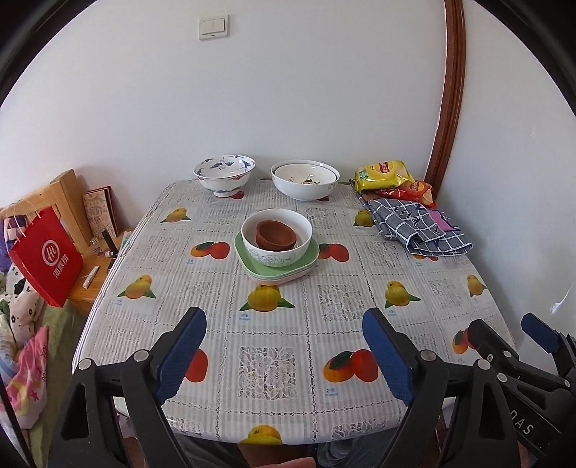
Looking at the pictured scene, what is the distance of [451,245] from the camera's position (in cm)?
44.7

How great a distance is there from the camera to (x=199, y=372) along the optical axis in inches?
10.22

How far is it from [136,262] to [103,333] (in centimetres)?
17.8

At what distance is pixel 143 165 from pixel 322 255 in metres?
0.703

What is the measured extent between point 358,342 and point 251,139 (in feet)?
2.088

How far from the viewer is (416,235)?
1.444ft

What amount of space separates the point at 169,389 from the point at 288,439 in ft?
0.756

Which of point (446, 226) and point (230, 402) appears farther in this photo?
point (446, 226)

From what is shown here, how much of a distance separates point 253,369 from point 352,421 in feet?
0.512

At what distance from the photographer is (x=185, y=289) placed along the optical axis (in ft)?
1.200

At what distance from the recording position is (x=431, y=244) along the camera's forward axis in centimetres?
46.0

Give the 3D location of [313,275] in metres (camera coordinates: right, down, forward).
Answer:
(0.053, 0.045, 0.406)

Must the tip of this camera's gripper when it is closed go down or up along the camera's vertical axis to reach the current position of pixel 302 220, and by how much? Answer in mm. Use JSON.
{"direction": "up", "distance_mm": 91}

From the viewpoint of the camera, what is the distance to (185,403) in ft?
0.727

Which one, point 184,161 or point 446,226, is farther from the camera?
point 184,161

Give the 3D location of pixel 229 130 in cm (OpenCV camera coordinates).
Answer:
(-17.3, -37.9, 61.4)

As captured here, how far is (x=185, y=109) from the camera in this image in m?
0.549

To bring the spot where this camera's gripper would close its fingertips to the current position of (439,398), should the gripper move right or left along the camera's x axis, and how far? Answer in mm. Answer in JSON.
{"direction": "right", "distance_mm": 53}

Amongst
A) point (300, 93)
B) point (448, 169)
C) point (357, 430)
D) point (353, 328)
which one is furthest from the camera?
point (448, 169)

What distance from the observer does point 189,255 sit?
42.8 centimetres

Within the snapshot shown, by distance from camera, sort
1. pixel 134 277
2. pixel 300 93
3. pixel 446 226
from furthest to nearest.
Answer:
pixel 300 93 → pixel 446 226 → pixel 134 277

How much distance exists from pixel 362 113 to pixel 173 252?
686mm

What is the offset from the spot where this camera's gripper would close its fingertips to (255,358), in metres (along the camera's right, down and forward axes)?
(-0.041, 0.116, 0.153)

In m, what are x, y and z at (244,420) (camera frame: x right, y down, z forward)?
(-0.050, 0.214, 0.216)

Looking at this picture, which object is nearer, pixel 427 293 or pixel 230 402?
pixel 230 402

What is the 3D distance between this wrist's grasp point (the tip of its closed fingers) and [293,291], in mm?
250

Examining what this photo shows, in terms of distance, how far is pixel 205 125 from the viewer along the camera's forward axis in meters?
0.593
